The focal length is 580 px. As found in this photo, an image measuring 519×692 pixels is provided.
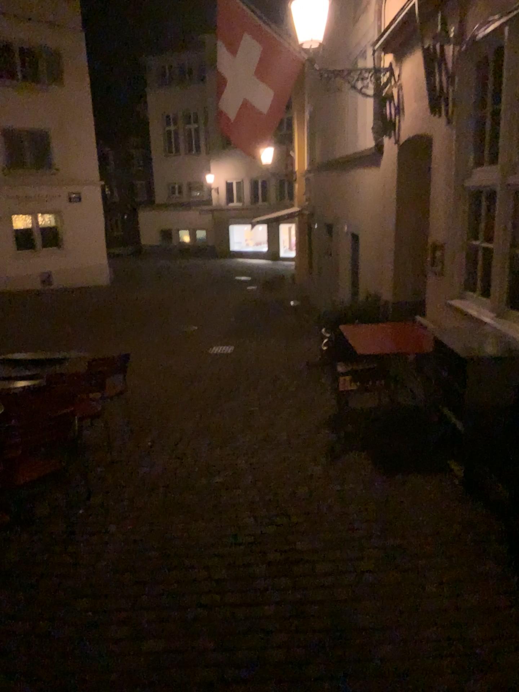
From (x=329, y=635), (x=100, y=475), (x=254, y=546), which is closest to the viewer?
(x=329, y=635)

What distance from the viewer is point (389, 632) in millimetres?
2322

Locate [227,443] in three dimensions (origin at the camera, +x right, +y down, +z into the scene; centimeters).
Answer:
(-25, 85, 468)

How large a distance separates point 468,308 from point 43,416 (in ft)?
10.6

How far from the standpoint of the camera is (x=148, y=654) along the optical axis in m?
2.27

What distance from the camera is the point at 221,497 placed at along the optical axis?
3738 millimetres

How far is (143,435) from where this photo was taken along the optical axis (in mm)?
4879

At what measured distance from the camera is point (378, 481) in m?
3.88

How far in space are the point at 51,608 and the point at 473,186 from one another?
3.97 meters

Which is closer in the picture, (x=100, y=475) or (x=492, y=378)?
(x=492, y=378)

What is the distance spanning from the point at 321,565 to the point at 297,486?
3.29 ft

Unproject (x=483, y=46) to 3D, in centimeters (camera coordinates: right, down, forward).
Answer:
(157, -203, 401)

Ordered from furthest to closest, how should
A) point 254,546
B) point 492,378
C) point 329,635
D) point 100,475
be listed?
point 100,475 > point 492,378 > point 254,546 > point 329,635

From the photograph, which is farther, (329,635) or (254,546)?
(254,546)

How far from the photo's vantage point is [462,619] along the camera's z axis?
7.82ft

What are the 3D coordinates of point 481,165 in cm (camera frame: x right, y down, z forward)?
(168, -131, 435)

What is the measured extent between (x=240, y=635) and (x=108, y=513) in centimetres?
148

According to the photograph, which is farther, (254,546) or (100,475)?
(100,475)

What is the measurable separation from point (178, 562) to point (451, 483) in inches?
73.4

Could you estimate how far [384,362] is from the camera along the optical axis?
4.58 meters

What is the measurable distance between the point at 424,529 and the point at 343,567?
0.60m

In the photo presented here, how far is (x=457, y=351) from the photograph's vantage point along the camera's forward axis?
3.76 meters

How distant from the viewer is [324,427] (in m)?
4.95
